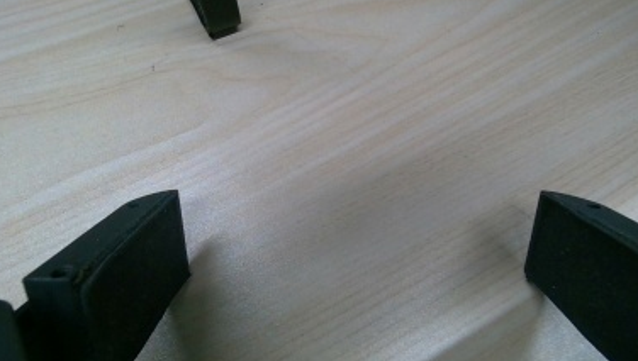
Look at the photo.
What's the range from the camera to the spot at pixel 620,311? Round it.
~6 cm
Farther one, the spot at pixel 447,344 or the spot at pixel 504,27?
The spot at pixel 504,27
camera to the spot at pixel 163,129 distance pls
Round it.
~12 cm
What's the depth to the spot at pixel 350,99? Round it.
~13 cm
What depth would a depth sensor at the camera report for the spot at pixel 501,166? Round it.
~11 cm
Depth estimate for the spot at pixel 416,156, please. Round it.
~12 cm
